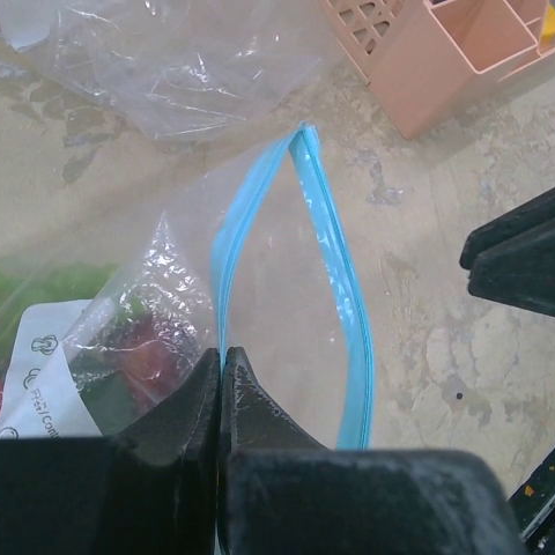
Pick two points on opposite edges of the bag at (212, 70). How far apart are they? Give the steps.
True size ≈ 23.1 cm
Opposite edges: (39, 70), (319, 70)
Size in pixels = 319 − 39 = 280 px
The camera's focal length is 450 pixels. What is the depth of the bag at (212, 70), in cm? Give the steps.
Depth = focal length × true size ÷ size in pixels = 450 × 23.1 ÷ 280 = 37.1 cm
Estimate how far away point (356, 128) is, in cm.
39.4
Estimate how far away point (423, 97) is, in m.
0.369
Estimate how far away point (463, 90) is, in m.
0.346
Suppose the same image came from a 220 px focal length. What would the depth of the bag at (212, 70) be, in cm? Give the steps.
Depth = focal length × true size ÷ size in pixels = 220 × 23.1 ÷ 280 = 18.1 cm
